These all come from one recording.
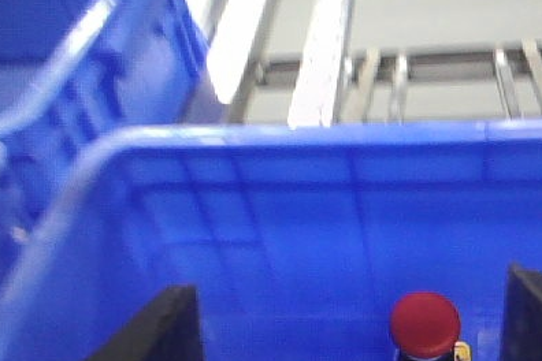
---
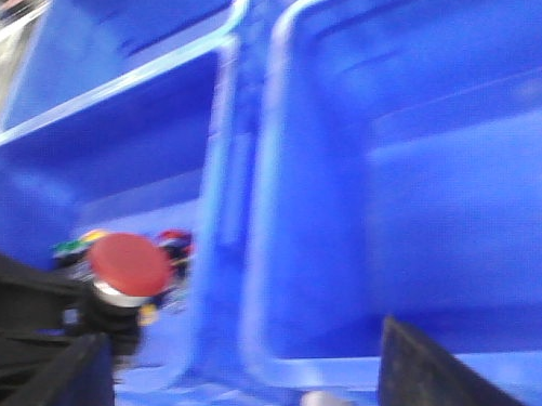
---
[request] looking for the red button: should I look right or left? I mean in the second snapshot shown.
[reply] left
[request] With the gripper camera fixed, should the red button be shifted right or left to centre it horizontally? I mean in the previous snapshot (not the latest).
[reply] left
